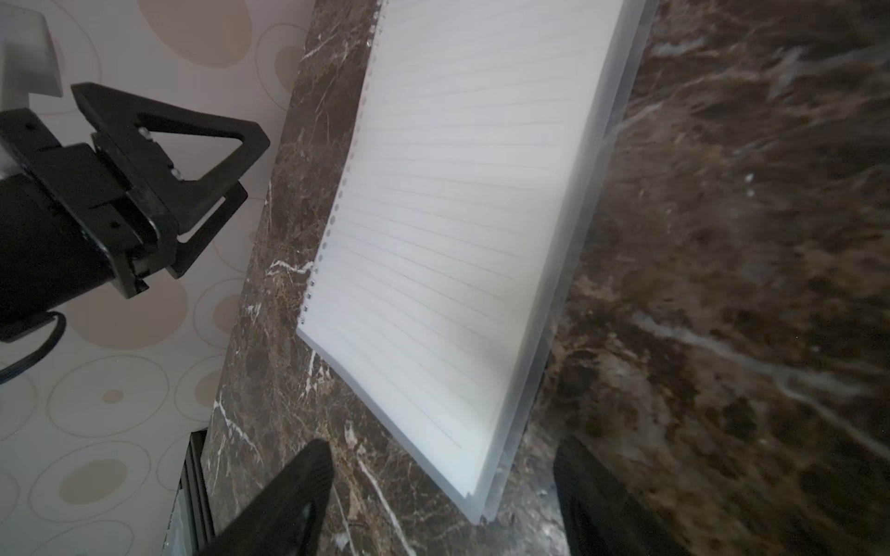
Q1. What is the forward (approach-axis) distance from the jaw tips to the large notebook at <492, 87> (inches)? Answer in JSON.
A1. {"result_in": 4.5}

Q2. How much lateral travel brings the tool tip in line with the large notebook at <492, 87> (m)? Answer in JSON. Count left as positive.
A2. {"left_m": -0.024}

